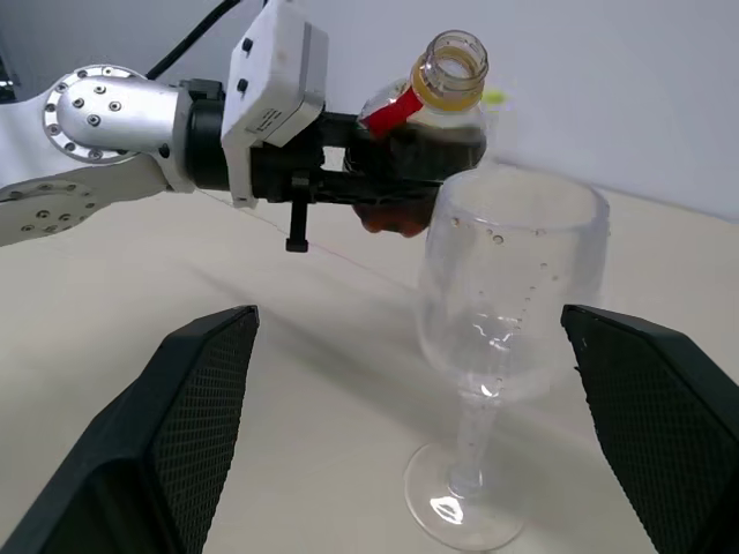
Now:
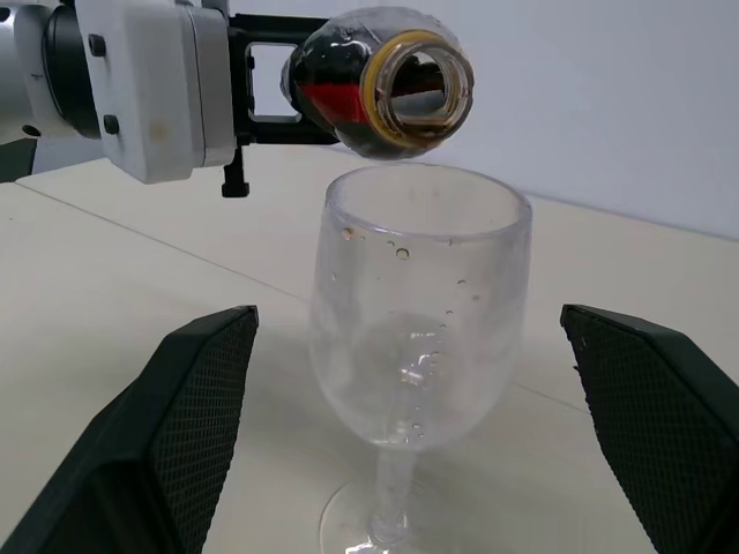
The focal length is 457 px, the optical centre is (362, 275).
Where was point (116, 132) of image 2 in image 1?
moved
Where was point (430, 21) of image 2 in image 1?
moved
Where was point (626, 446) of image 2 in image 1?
on the gripper
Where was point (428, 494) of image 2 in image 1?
[502, 459]
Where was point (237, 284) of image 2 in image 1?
[332, 264]
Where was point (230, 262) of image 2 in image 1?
[325, 244]
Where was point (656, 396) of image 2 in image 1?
on the gripper
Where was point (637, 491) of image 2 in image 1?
on the gripper
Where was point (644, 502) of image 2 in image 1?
on the gripper
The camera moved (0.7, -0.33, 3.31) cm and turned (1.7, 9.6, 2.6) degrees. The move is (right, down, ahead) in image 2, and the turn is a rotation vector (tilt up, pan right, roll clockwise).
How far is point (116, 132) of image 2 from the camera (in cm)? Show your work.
Same point in image 1: it moved, so can't triangulate
Depth by eye ≈ 13.5 cm
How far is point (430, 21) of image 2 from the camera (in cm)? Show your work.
Same point in image 1: it moved, so can't triangulate
Depth by eye ≈ 12.3 cm
